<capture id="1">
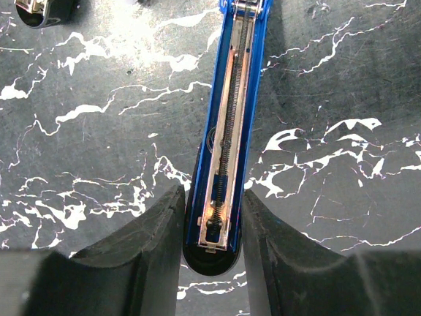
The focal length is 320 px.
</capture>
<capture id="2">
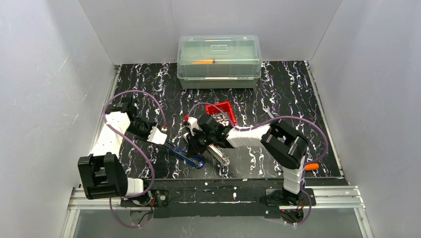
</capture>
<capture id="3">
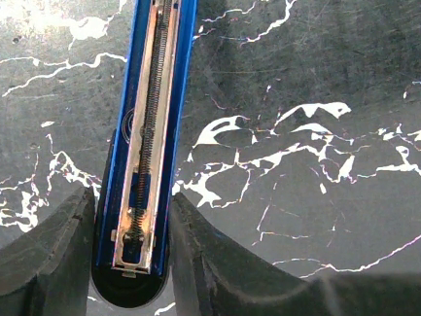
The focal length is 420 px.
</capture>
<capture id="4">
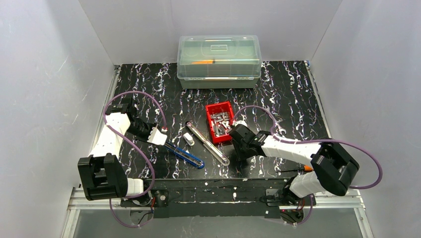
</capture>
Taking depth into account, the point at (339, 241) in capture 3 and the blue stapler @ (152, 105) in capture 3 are 0.152 metres apart.
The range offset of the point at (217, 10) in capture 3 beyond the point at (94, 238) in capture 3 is 0.073 metres.
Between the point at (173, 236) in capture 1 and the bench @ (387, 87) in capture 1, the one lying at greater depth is the bench @ (387, 87) in capture 1.
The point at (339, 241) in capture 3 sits 0.253 metres from the camera.
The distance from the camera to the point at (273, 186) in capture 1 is 0.244 metres.
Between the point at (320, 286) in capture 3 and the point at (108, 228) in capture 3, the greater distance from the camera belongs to the point at (108, 228) in capture 3.
